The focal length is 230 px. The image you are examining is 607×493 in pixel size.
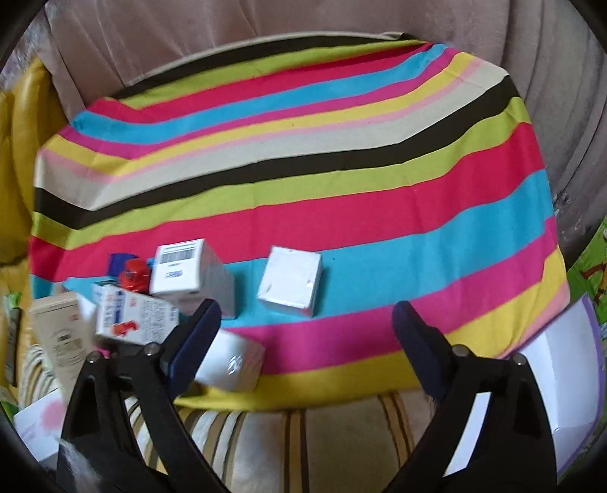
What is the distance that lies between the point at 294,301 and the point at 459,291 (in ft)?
0.463

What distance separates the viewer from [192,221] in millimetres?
255

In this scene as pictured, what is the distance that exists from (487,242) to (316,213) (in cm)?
18.5

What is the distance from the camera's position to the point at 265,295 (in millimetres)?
162

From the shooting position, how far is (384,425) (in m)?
0.103

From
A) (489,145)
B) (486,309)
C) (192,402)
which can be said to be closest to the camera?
(192,402)

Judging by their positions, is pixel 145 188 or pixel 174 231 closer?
pixel 174 231

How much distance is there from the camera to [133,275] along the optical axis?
169mm

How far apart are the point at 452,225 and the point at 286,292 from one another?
0.573ft

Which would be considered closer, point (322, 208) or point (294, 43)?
point (322, 208)

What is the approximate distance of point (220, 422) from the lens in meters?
0.114

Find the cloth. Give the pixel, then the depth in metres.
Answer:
(342,152), 0.303 metres

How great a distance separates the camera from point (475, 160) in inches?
8.57

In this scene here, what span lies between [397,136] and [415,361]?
1.042 ft

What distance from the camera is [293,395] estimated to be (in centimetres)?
14.4

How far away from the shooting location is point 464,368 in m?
0.056

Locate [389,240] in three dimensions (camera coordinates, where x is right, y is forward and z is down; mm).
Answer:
(79, 218, 4)

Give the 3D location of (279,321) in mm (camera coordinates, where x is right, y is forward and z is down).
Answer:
(-23, 183, 70)

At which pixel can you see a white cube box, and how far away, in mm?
[290,281], 166 mm
